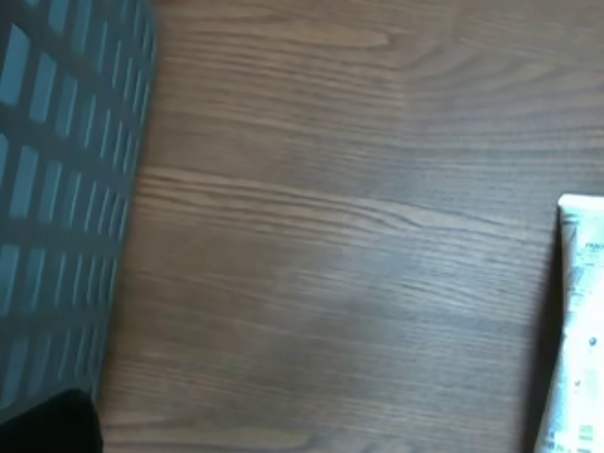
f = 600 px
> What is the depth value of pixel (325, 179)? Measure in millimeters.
Maybe 420 mm.
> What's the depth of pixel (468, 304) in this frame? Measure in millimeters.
Around 406 mm.
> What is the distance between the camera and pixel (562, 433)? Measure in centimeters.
That's 35.1 cm.
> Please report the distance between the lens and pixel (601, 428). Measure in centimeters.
34.7 cm.
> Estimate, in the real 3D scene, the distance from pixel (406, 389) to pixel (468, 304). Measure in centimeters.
7.2 cm or so.
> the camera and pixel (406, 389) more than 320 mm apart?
yes
